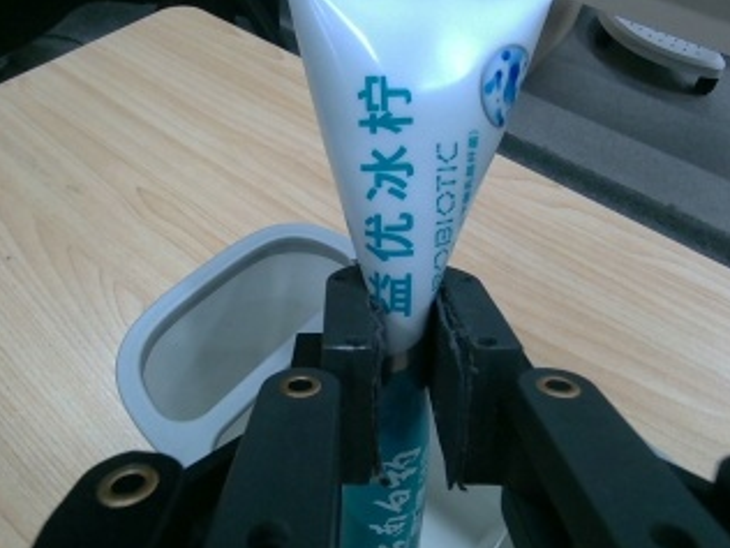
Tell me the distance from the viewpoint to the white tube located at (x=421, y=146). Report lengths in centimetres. 7 centimeters.
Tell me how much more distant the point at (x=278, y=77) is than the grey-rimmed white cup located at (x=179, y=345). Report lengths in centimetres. 25 centimeters.
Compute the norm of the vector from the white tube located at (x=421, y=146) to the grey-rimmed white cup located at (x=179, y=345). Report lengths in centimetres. 10 centimeters.
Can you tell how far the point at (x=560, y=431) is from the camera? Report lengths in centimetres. 6 centimeters.
